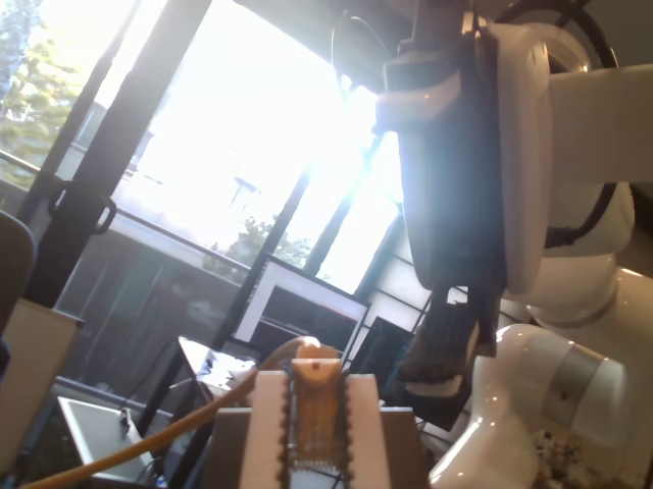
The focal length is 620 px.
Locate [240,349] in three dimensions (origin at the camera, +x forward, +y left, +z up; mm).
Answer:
(2363, 332, -383)

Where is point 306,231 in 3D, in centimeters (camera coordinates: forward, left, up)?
(351.0, 12.0, 9.9)

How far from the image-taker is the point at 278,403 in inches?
4.79

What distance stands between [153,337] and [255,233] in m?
0.756

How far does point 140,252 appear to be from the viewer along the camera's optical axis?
314.2cm

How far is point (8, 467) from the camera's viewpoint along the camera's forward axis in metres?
2.096

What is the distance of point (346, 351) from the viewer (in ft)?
7.493

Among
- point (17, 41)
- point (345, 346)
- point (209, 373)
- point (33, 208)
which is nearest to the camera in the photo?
point (209, 373)

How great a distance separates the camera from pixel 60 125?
287.9 centimetres

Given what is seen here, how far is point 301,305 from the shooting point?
2.170 m

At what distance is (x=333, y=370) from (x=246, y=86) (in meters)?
3.243

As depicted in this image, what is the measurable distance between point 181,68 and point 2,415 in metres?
1.800

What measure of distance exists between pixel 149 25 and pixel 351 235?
154.0 centimetres

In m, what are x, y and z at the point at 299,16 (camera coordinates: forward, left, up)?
(2.785, 0.126, 1.035)

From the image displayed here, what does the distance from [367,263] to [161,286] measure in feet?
3.915

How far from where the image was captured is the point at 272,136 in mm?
3330

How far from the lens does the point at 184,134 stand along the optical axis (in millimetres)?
3155

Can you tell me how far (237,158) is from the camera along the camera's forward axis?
3.281 meters

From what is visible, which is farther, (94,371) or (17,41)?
(94,371)

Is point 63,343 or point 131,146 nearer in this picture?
point 63,343

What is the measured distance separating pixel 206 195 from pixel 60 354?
1.310m

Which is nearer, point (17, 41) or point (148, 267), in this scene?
point (17, 41)

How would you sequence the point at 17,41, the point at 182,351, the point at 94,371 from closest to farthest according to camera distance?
the point at 182,351, the point at 17,41, the point at 94,371
